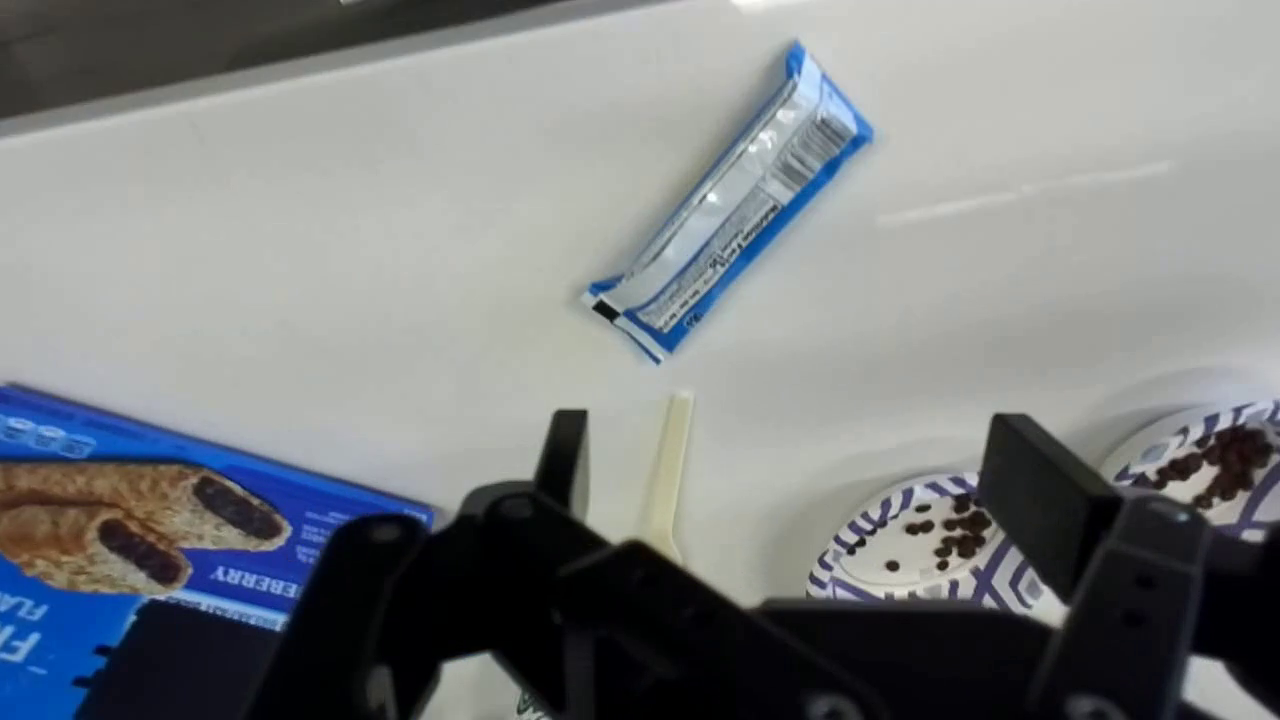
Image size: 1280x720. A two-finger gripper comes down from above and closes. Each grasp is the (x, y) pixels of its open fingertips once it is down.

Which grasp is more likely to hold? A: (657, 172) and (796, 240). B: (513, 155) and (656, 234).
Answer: A

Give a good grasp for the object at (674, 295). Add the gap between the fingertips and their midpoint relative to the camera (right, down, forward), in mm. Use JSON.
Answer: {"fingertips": [[661, 176], [770, 262]], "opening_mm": 62, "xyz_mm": [30, -59, 306]}

